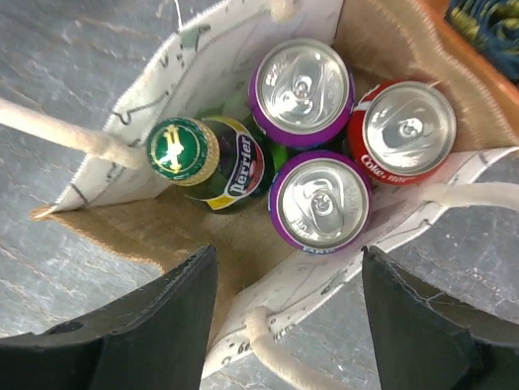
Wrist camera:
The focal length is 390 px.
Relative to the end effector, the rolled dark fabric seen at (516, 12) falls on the right.
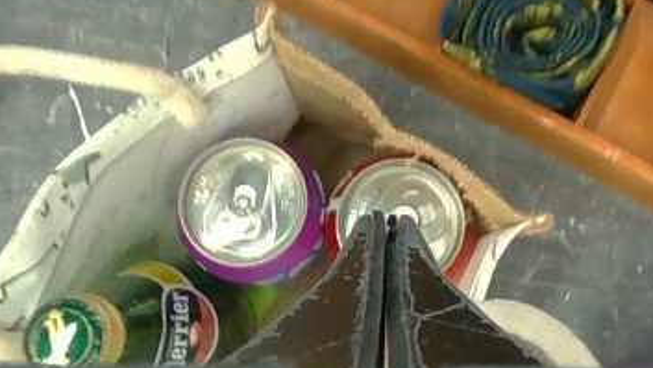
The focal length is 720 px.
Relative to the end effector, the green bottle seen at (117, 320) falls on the left.
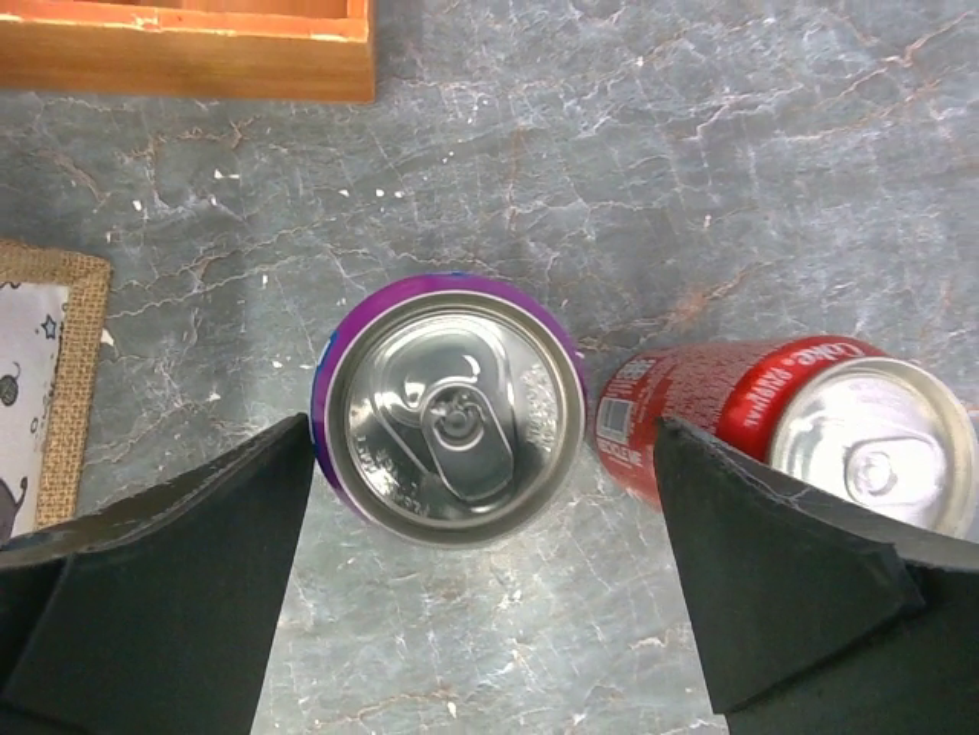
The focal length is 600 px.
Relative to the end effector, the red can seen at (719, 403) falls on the right.
